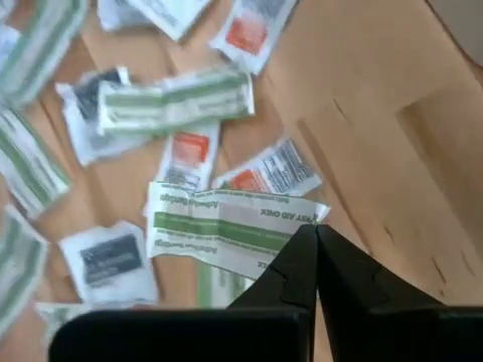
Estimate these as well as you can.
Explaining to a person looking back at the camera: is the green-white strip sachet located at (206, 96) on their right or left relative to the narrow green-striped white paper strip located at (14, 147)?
Left.

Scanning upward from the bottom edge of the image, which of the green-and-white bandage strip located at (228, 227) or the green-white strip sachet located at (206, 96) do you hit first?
The green-and-white bandage strip.

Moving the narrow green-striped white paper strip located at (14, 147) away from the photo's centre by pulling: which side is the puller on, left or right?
Left.

